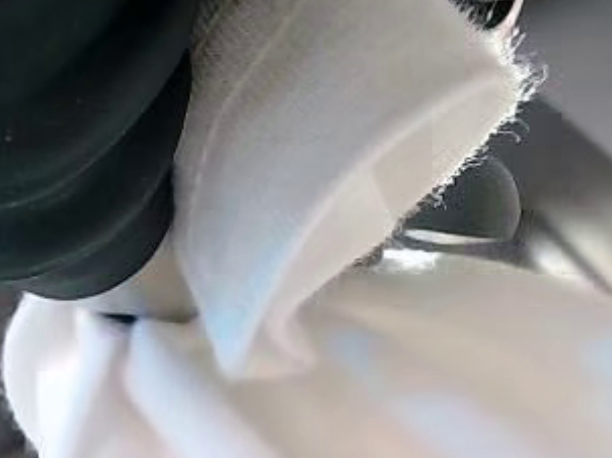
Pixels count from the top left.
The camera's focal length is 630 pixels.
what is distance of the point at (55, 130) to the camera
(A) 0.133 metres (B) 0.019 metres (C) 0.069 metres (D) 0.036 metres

C

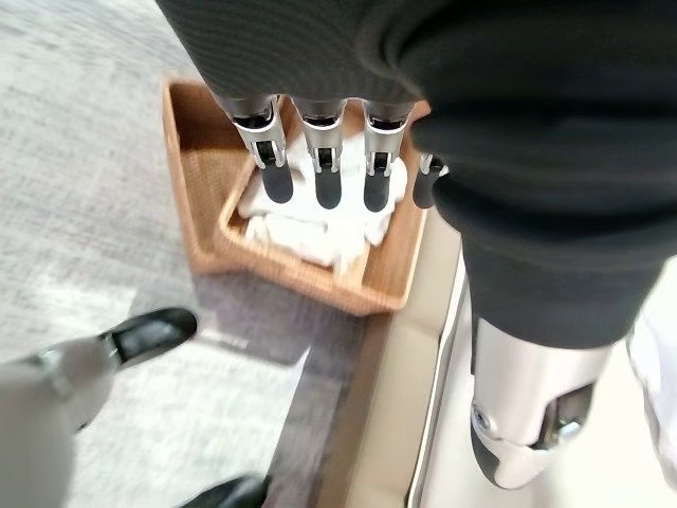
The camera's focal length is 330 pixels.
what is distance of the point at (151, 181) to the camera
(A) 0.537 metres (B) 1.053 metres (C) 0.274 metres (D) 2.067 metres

A

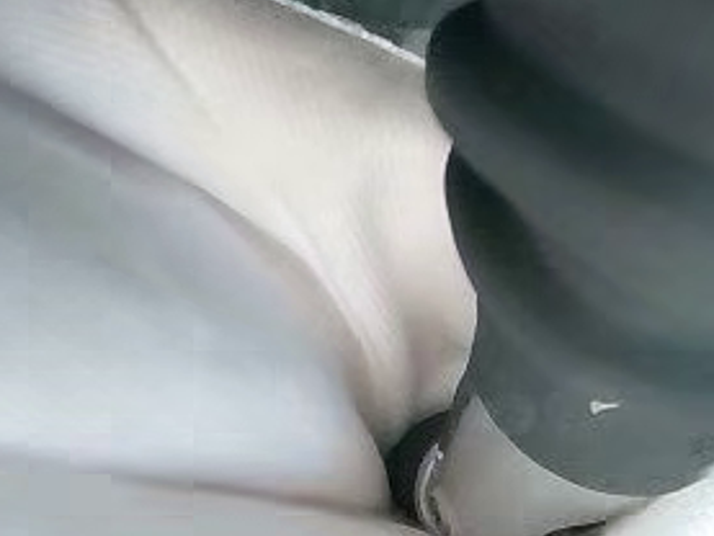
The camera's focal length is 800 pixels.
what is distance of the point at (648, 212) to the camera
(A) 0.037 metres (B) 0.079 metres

B

